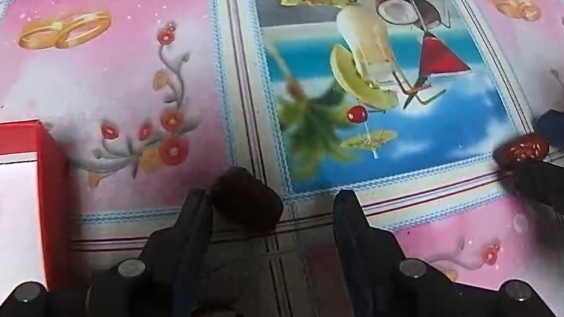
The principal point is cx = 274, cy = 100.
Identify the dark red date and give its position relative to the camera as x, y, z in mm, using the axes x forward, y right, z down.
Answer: [118, -8, 31]
